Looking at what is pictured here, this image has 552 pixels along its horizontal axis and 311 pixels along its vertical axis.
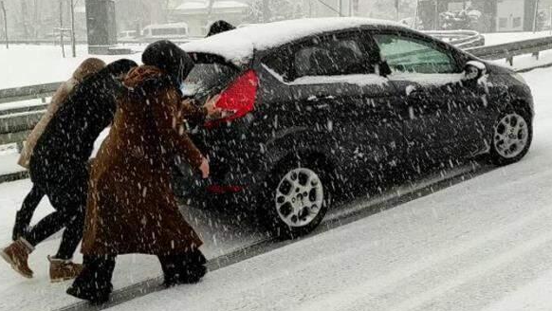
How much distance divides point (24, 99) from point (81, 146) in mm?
8584

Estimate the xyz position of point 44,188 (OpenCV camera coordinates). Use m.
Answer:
(-1.57, 0.22, 4.24)

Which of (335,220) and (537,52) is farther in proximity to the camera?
(537,52)

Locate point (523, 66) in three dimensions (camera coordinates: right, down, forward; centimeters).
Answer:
(598, -215, 1501)

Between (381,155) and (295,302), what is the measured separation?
1.93m

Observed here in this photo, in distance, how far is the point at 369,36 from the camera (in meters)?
5.37

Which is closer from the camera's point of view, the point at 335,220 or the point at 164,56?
the point at 164,56

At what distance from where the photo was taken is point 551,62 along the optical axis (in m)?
15.9

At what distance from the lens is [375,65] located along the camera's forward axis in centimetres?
539

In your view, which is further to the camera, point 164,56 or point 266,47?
point 266,47

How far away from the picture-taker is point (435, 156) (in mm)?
5800

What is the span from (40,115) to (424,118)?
4.68m

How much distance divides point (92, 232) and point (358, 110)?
2.41m

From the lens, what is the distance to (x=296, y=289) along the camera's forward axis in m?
4.02

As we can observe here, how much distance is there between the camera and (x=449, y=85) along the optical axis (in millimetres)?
5890

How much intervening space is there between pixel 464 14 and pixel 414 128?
50086 mm

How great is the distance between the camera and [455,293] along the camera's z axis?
12.6 ft

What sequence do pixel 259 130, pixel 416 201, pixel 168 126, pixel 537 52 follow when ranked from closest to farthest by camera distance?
pixel 168 126
pixel 259 130
pixel 416 201
pixel 537 52

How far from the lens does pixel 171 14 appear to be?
7726cm

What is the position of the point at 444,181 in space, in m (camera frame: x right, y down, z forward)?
(1.66, 0.26, 6.14)

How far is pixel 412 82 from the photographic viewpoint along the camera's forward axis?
562 centimetres

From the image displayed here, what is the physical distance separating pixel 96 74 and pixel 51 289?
1481 mm

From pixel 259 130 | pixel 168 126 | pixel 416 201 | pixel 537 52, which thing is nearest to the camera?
pixel 168 126
